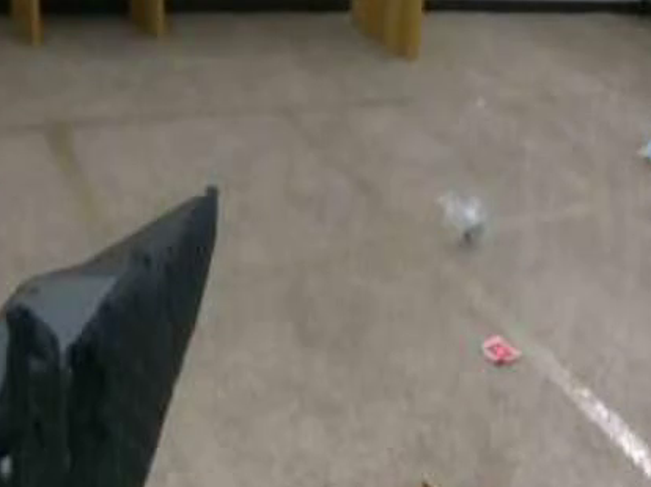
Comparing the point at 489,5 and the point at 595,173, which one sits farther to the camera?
the point at 489,5

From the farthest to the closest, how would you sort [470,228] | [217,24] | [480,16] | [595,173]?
1. [480,16]
2. [217,24]
3. [595,173]
4. [470,228]

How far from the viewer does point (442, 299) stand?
1.345 meters

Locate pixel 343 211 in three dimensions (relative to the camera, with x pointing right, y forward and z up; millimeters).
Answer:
(43, 1576, 50)

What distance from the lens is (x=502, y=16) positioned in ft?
10.229

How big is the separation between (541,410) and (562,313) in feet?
0.855

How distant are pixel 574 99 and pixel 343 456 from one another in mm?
1621

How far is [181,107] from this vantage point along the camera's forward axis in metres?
1.911

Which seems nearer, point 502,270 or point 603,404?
point 603,404

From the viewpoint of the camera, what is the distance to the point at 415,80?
7.512ft

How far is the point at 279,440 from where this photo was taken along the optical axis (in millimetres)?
1032

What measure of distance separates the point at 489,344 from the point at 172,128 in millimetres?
903

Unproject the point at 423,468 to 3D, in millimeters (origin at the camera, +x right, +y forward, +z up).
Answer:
(132, 1006, -223)

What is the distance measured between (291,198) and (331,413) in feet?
1.876

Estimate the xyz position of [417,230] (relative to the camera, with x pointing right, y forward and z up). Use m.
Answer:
(0.190, 1.542, 0.021)

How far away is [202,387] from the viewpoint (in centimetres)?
110.9

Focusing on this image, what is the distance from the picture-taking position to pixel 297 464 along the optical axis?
100.2 cm

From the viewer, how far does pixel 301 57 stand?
7.644ft

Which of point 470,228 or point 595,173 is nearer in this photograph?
point 470,228

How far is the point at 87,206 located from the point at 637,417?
1008mm

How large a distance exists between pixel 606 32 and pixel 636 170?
1.332 metres

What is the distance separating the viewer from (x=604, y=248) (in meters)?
1.541

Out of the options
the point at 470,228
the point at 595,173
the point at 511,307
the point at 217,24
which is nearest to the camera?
the point at 511,307
